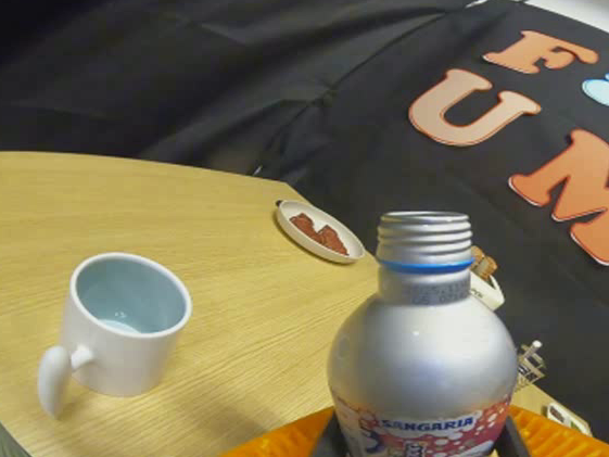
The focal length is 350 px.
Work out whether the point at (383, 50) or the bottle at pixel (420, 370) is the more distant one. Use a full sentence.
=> Between the point at (383, 50) and the bottle at pixel (420, 370), the more distant from the lens is the point at (383, 50).
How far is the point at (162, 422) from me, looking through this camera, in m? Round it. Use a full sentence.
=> The point at (162, 422) lies at roughly 0.20 m from the camera.
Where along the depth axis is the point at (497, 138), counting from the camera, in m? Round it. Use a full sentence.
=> Along the camera's viewing axis, the point at (497, 138) is 0.85 m out.
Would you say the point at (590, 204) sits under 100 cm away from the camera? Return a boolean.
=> true
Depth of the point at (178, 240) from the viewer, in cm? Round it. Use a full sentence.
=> Measured from the camera, the point at (178, 240) is 45 cm away.
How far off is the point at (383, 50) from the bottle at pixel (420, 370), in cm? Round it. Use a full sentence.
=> The vector from the bottle at pixel (420, 370) to the point at (383, 50) has a length of 127 cm.
